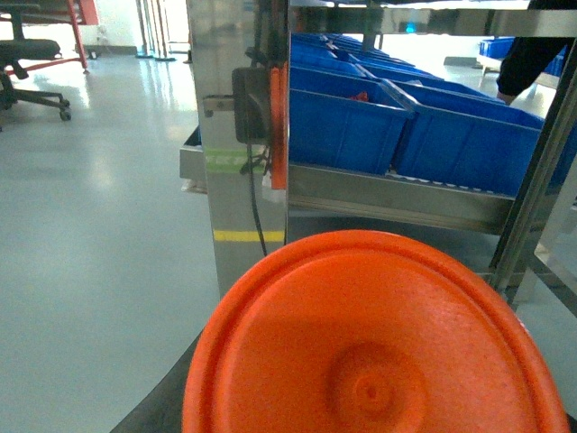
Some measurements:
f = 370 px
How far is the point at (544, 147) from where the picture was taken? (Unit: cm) 74.8 cm
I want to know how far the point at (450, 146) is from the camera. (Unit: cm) 85.0 cm
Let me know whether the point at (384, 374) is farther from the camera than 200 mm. Nope
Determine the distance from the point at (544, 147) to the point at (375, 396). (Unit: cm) 86.7 cm
